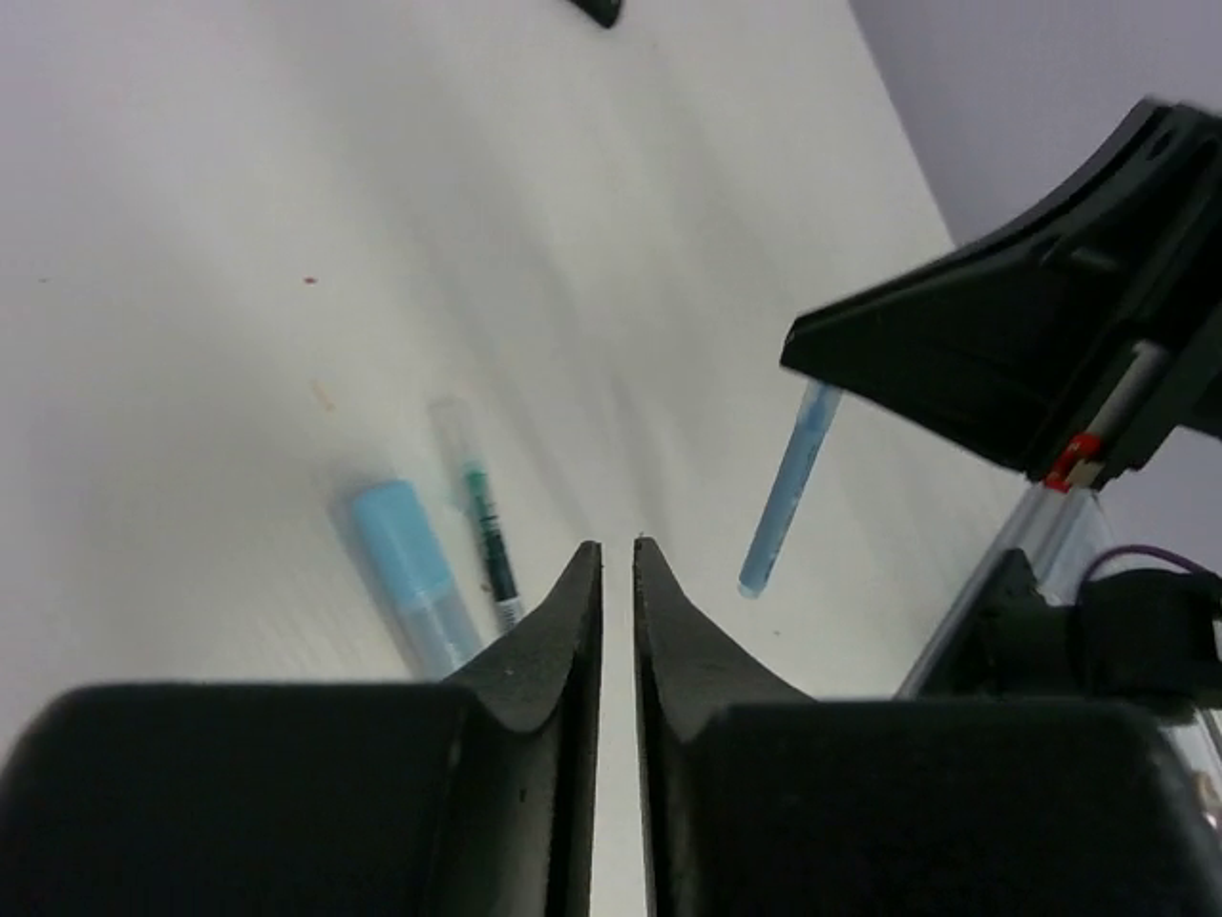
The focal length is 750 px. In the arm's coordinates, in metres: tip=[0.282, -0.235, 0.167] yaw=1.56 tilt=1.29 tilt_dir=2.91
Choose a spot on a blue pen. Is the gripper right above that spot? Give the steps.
Blue pen: pixel (821, 400)
Spot straight below the gripper: (351, 627)
Offset right in the image ~ 0.109 m
Offset up in the image ~ 0.072 m
Image right, in the arm's axes = (cos(yaw), sin(yaw)) = (cos(1.56), sin(1.56)) = (0.011, 1.000)
Image up, in the arm's axes = (-sin(yaw), cos(yaw)) = (-1.000, 0.011)
Move = offset right * image right + offset up * image up = 0.109 * (0.011, 1.000) + 0.072 * (-1.000, 0.011) = (-0.071, 0.110) m
Goal = tip + move = (0.282, -0.235) + (-0.071, 0.110) = (0.211, -0.125) m
Distance to move = sqrt((-0.071)**2 + 0.110**2) = 0.131 m
Lined up (within 0.02 m)? 0.131 >= 0.02, so no
